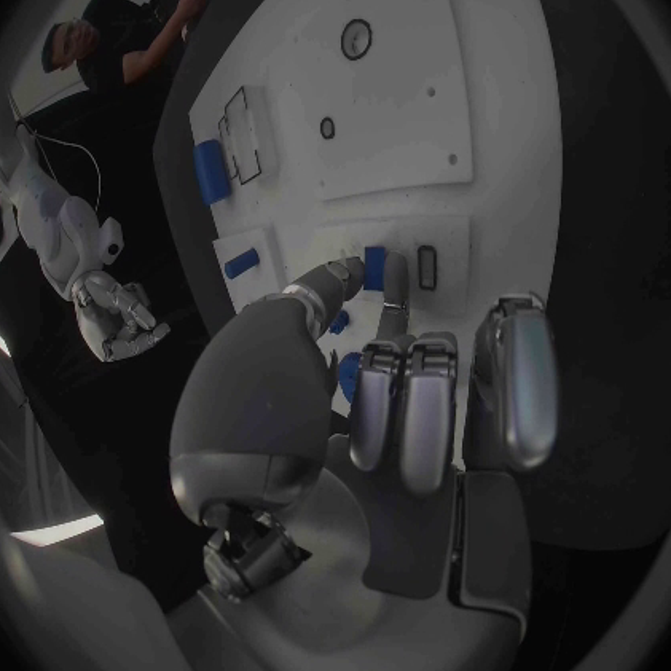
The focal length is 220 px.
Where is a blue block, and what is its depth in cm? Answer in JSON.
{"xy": [207, 156], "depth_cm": 19.7}
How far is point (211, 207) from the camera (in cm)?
28.6
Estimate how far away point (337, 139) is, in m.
0.128
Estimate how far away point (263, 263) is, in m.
0.232
